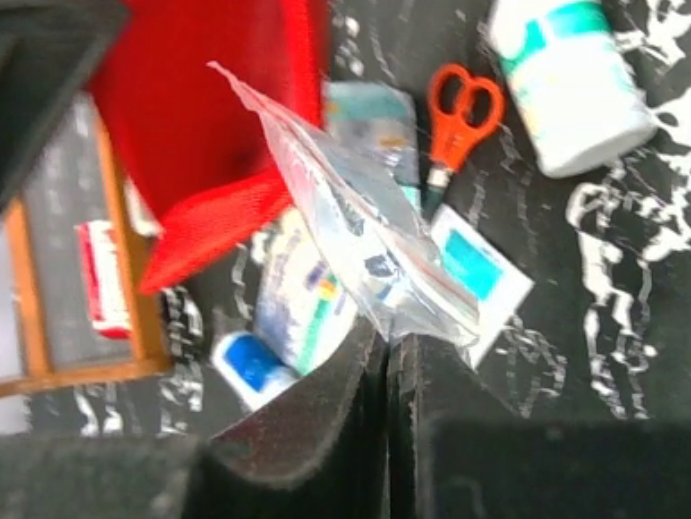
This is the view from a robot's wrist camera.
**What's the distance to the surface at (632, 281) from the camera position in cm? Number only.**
28.0

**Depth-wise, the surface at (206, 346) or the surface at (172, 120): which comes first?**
surface at (172, 120)

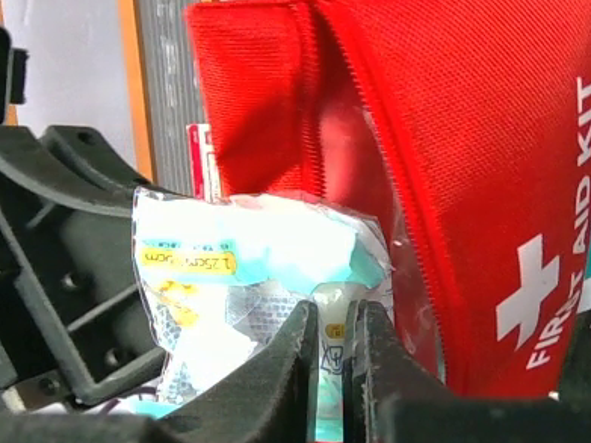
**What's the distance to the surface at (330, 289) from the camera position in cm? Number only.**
14.1

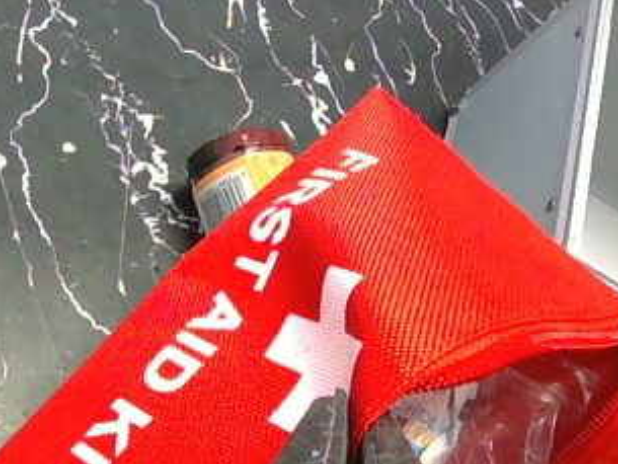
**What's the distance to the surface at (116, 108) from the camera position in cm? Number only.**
34.6

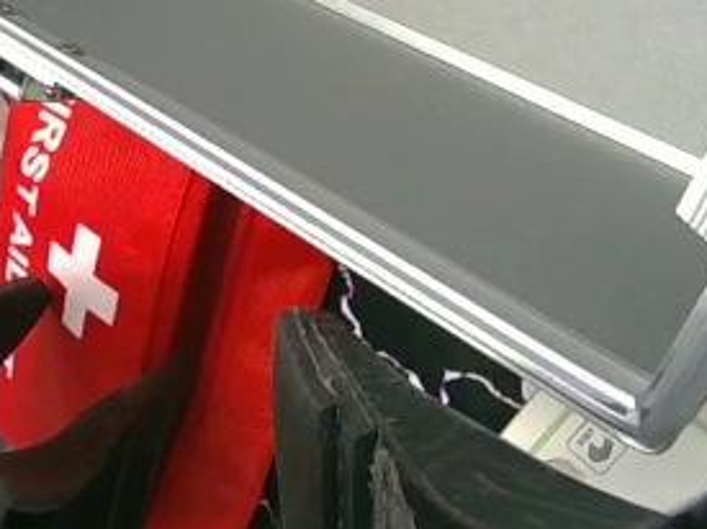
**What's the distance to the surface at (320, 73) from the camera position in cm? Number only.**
20.6

